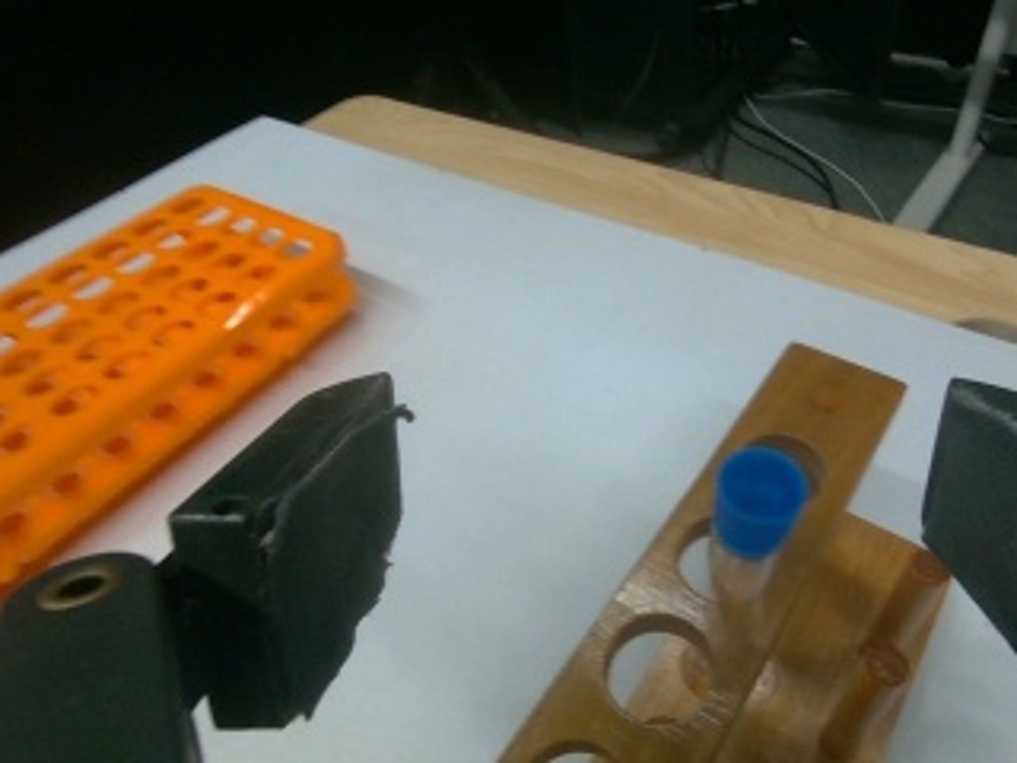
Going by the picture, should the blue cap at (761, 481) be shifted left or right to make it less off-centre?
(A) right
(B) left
(B) left
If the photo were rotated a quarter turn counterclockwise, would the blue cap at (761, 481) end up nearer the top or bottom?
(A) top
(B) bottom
(A) top
